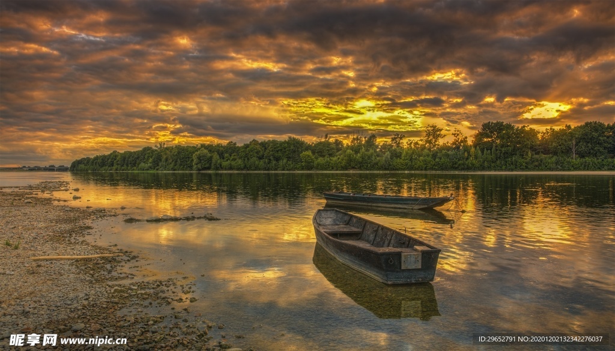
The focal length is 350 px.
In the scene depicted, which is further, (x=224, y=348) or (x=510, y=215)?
(x=510, y=215)

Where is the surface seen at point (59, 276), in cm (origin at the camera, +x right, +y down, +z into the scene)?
(-997, 406, 1419)

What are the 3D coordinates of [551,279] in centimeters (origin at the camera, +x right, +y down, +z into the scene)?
(1023, 435, 1484)

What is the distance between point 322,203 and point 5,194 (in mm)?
51510

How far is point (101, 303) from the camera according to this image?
11.6 m

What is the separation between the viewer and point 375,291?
13.5 meters

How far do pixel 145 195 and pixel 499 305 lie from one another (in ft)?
183

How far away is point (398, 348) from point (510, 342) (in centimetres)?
322

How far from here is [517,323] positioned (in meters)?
10.9

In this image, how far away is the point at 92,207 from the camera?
41219 mm

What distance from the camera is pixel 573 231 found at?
2492 centimetres

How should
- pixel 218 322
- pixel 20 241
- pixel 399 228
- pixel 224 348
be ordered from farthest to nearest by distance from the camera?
pixel 399 228, pixel 20 241, pixel 218 322, pixel 224 348

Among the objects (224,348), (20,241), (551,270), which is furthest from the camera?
(20,241)

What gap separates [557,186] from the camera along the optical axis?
228 feet

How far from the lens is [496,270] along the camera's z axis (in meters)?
16.1

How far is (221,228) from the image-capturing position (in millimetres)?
27172

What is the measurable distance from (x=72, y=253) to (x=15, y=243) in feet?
15.0

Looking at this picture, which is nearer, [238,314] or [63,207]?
[238,314]

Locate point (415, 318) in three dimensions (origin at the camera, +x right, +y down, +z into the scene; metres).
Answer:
(3.46, 4.58, 11.34)

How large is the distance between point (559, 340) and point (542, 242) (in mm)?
14045

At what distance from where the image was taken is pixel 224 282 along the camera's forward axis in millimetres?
14438

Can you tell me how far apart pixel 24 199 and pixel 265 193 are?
1283 inches
